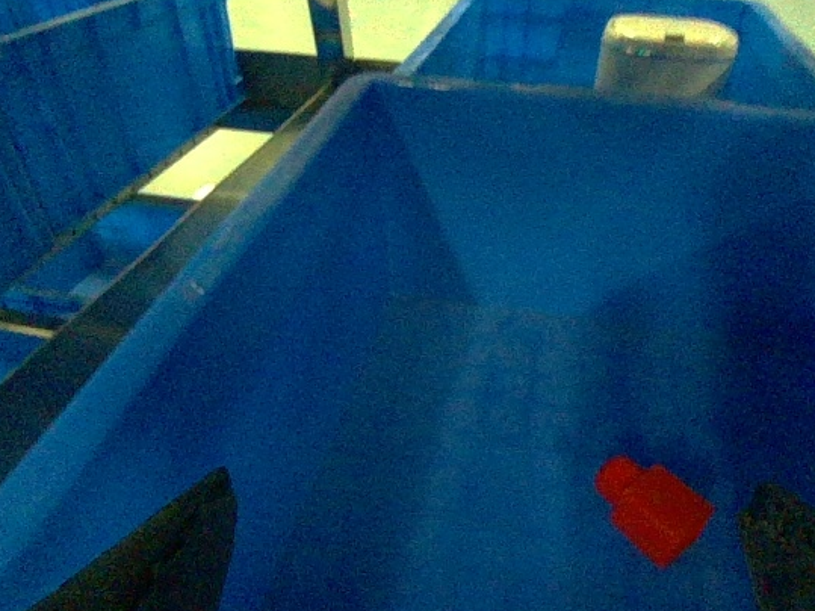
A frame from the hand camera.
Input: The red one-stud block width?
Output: That'd be about 41 millimeters.
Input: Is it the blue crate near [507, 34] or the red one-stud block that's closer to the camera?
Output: The red one-stud block.
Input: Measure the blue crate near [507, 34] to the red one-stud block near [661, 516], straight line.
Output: Around 637 millimeters.
